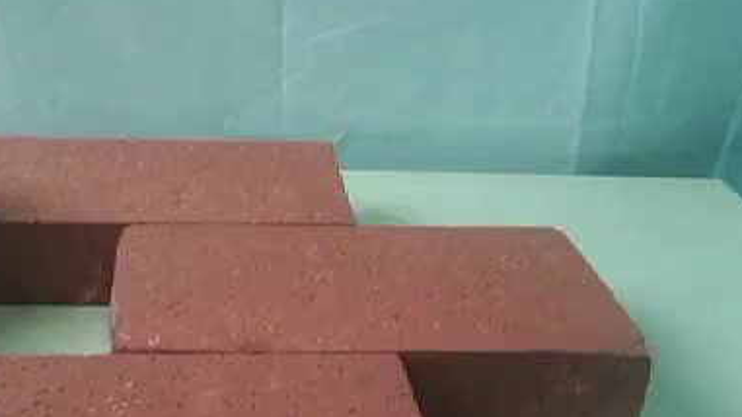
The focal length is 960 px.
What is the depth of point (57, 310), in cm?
51.4
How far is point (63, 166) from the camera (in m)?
0.55
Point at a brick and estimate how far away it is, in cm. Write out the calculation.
Pixel: (520, 351)
Endpoints: (113, 330), (641, 337)
Span in pixels = sqrt((641 - 113)**2 + (337 - 330)**2) = 528 px
Real span ~ 22.7 cm
Distance from the camera = focal length * real span / span in pixels = 960 * 22.7 / 528 = 41.3 cm
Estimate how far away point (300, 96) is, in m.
0.69
